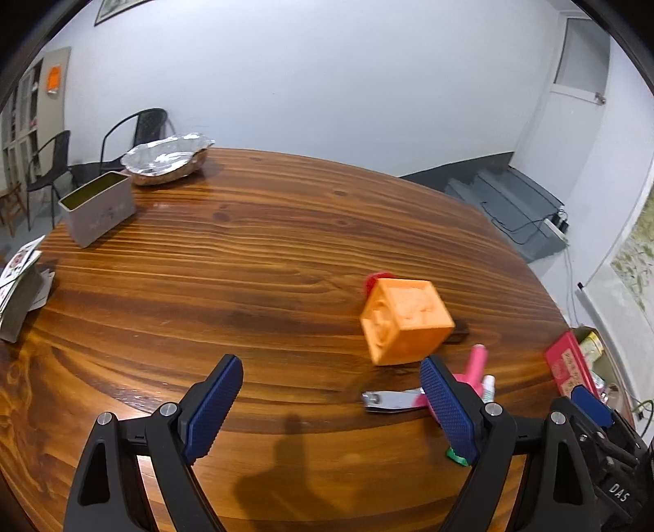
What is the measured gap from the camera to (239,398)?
15.9cm

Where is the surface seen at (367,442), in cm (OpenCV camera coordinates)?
(2.6, 11.1, 15.7)

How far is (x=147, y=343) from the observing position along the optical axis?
0.164m

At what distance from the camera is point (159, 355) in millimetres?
161

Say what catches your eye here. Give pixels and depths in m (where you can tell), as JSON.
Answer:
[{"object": "grey tin", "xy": [98, 209]}, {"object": "foil-covered dish", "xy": [168, 158], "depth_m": 0.416}, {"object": "clippers", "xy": [390, 401], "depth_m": 0.170}, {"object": "cube", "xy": [405, 319], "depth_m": 0.179}]

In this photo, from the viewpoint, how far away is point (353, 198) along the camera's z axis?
0.441m

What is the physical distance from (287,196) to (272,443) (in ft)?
1.166

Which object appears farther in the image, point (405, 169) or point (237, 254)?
point (405, 169)

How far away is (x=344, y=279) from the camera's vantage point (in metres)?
0.276

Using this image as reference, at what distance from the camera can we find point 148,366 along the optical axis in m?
0.152

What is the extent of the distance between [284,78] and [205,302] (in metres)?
1.717

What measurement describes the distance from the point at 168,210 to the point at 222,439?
0.314 metres

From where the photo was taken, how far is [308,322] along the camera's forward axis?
22.4 cm

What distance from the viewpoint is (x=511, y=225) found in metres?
1.253

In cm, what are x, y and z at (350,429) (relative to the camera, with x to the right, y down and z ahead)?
(1.4, 10.2, 16.2)

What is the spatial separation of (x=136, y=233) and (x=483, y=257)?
0.574 metres
